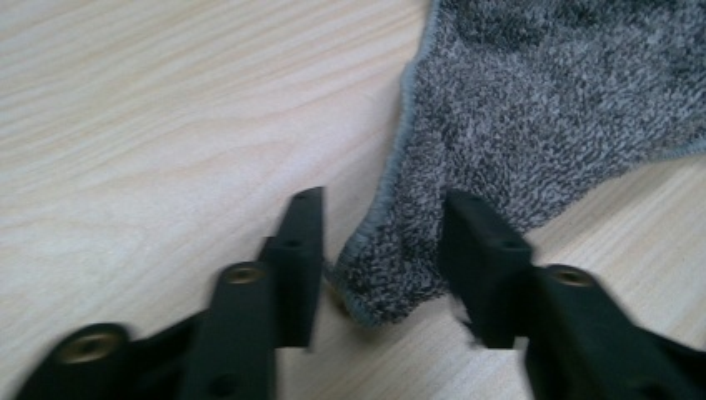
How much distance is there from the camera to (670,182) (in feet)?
0.494

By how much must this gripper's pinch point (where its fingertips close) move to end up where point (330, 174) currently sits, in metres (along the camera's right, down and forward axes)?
(-0.018, -0.017, 0.023)

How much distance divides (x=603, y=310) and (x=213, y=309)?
2.58 inches

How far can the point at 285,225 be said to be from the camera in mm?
81

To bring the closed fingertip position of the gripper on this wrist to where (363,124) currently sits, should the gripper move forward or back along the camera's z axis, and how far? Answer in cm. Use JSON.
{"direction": "forward", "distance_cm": 3.3}

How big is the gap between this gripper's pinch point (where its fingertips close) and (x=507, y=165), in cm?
5.0

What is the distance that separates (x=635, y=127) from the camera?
0.143 m

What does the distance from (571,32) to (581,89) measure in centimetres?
3.8

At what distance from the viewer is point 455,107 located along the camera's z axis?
13.8 centimetres

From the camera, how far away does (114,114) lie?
0.137 m

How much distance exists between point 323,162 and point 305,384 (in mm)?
76

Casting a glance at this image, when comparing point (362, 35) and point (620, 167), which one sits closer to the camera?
point (620, 167)

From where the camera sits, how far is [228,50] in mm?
155

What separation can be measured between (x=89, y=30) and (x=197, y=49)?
1.80 inches

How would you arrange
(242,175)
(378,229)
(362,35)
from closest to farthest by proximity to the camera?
(378,229)
(242,175)
(362,35)

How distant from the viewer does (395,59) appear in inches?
6.41

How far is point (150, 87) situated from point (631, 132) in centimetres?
19.2

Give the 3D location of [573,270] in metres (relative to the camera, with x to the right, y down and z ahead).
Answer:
(0.043, 0.014, 0.070)

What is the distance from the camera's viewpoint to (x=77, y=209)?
0.396ft

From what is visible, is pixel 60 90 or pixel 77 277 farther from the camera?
pixel 60 90

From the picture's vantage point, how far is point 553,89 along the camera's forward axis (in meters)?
0.153

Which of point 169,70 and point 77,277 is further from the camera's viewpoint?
point 169,70

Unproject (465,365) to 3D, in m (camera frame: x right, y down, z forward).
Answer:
(0.035, 0.052, 0.113)

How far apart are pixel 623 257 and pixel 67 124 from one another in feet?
0.700

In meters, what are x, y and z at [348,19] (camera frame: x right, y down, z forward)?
(-0.002, -0.086, 0.170)

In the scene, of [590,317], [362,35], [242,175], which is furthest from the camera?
[362,35]

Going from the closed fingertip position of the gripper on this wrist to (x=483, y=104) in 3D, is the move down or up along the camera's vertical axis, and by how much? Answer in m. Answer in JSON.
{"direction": "up", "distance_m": 0.045}
